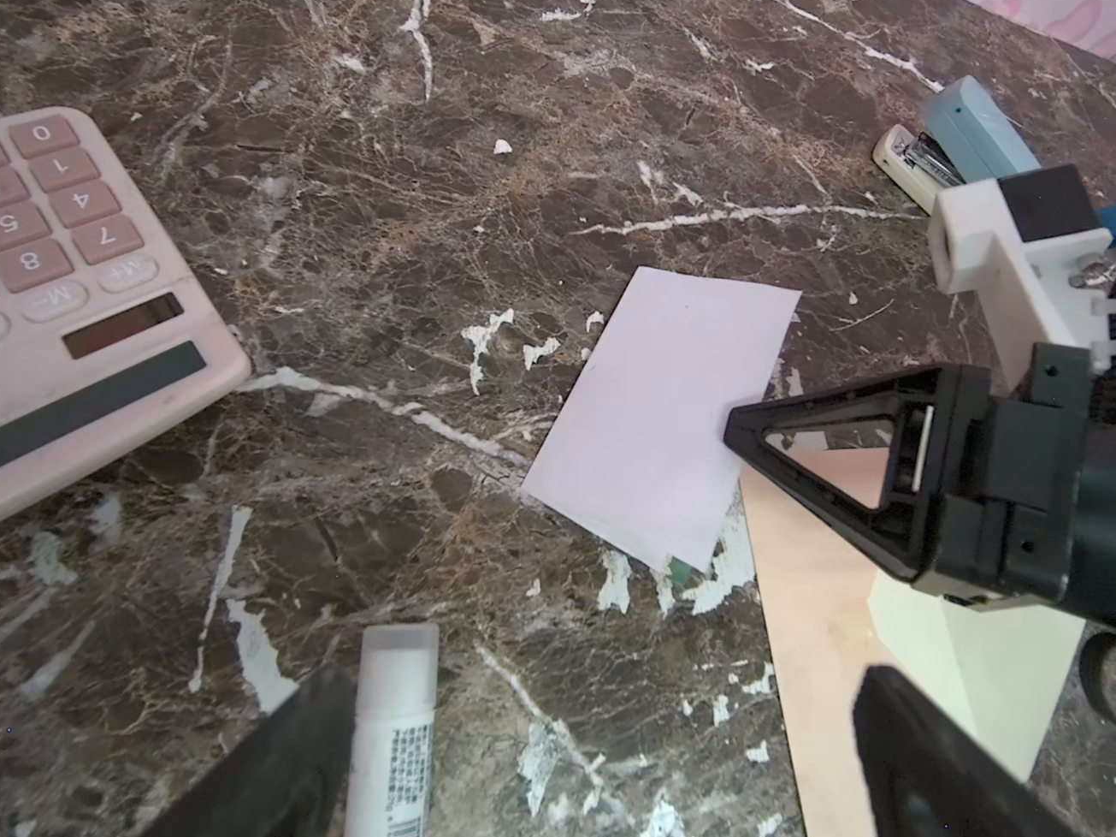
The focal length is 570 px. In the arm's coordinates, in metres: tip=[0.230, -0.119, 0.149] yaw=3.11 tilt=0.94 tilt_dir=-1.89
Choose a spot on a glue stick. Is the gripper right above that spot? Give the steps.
Glue stick: pixel (393, 745)
Where the gripper would land: (456, 673)
Offset right in the image ≈ -0.021 m
Offset up in the image ≈ -0.019 m
Image right, in the arm's axes = (cos(yaw), sin(yaw)) = (cos(3.11), sin(3.11)) = (-1.000, 0.032)
Image up, in the arm's axes = (-sin(yaw), cos(yaw)) = (-0.032, -1.000)
Move = offset right × image right + offset up × image up = -0.021 × (-1.000, 0.032) + (-0.019) × (-0.032, -1.000) = (0.022, 0.018) m
Target = tip + move = (0.230, -0.119) + (0.022, 0.018) = (0.252, -0.101) m
Distance to move = √(0.022² + 0.018²) = 0.028 m
Lined up (within 0.02 m)? 0.028 ≥ 0.02, so no
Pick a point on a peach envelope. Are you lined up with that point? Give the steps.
Peach envelope: pixel (825, 621)
Where the gripper would land: (456, 673)
Offset right in the image ≈ 0.172 m
Offset up in the image ≈ 0.017 m
Image right, in the arm's axes = (cos(yaw), sin(yaw)) = (cos(3.11), sin(3.11)) = (-1.000, 0.032)
Image up, in the arm's axes = (-sin(yaw), cos(yaw)) = (-0.032, -1.000)
Move = offset right × image right + offset up × image up = 0.172 × (-1.000, 0.032) + 0.017 × (-0.032, -1.000) = (-0.173, -0.011) m
Target = tip + move = (0.230, -0.119) + (-0.173, -0.011) = (0.057, -0.130) m
Distance to move = √((-0.173)² + (-0.011)²) = 0.173 m
Lined up (within 0.02 m)? 0.173 ≥ 0.02, so no
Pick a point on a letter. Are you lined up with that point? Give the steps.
Letter: pixel (660, 418)
Where the gripper would land: (456, 673)
Offset right in the image ≈ 0.079 m
Offset up in the image ≈ 0.097 m
Image right, in the arm's axes = (cos(yaw), sin(yaw)) = (cos(3.11), sin(3.11)) = (-1.000, 0.032)
Image up, in the arm's axes = (-sin(yaw), cos(yaw)) = (-0.032, -1.000)
Move = offset right × image right + offset up × image up = 0.079 × (-1.000, 0.032) + 0.097 × (-0.032, -1.000) = (-0.082, -0.094) m
Target = tip + move = (0.230, -0.119) + (-0.082, -0.094) = (0.148, -0.213) m
Distance to move = √((-0.082)² + (-0.094)²) = 0.125 m
Lined up (within 0.02 m)? 0.125 ≥ 0.02, so no
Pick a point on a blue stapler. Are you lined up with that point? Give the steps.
Blue stapler: pixel (958, 142)
Where the gripper would land: (456, 673)
Offset right in the image ≈ 0.293 m
Offset up in the image ≈ 0.294 m
Image right, in the arm's axes = (cos(yaw), sin(yaw)) = (cos(3.11), sin(3.11)) = (-1.000, 0.032)
Image up, in the arm's axes = (-sin(yaw), cos(yaw)) = (-0.032, -1.000)
Move = offset right × image right + offset up × image up = 0.293 × (-1.000, 0.032) + 0.294 × (-0.032, -1.000) = (-0.302, -0.285) m
Target = tip + move = (0.230, -0.119) + (-0.302, -0.285) = (-0.072, -0.404) m
Distance to move = √((-0.302)² + (-0.285)²) = 0.415 m
Lined up (within 0.02 m)? 0.415 ≥ 0.02, so no
